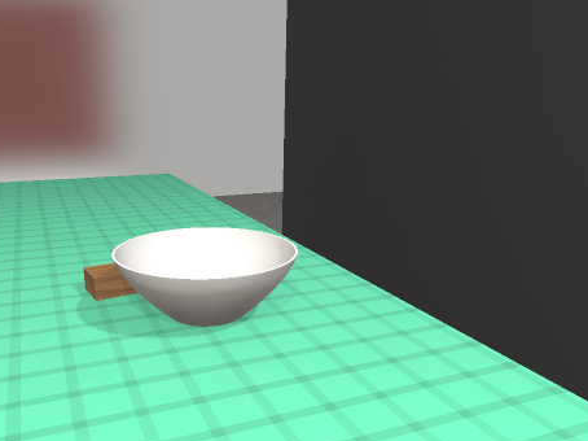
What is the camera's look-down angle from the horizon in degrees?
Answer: 13 degrees
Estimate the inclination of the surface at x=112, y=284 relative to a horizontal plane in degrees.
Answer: 90 degrees
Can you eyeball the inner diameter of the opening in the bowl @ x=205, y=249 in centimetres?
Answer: 16.0 cm
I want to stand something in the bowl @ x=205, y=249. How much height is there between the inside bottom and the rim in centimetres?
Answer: 5.7 cm
